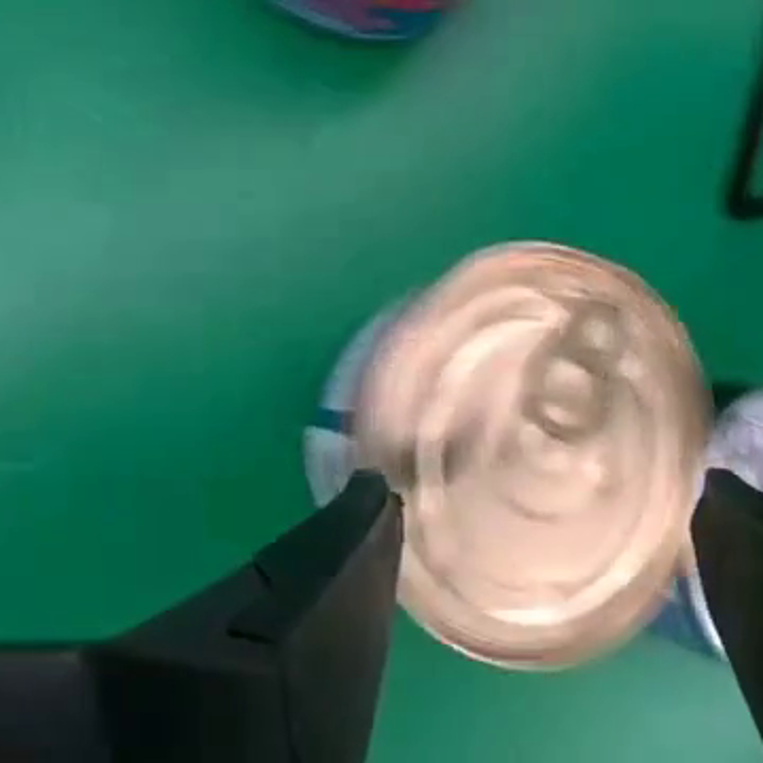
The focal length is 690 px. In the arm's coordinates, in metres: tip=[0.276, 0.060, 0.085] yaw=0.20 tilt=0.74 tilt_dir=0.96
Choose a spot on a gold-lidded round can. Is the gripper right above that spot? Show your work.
Gold-lidded round can: at (539, 477)
Going straight down, the gripper lands at: (473, 504)
Offset right in the picture ≈ 0.014 m
Offset up in the picture ≈ 0.004 m
Picture right, in the arm's axes = (cos(yaw), sin(yaw)) = (cos(0.20), sin(0.20)) = (0.980, 0.199)
Picture up, in the arm's axes = (-sin(yaw), cos(yaw)) = (-0.199, 0.980)
Move = offset right × picture right + offset up × picture up = 0.014 × (0.980, 0.199) + 0.004 × (-0.199, 0.980) = (0.013, 0.007) m
New position = tip + move = (0.276, 0.060) + (0.013, 0.007) = (0.289, 0.067) m
Length of the move = √(0.013² + 0.007²) = 0.015 m
Lined up (within 0.02 m)? 0.015 < 0.02, so yes
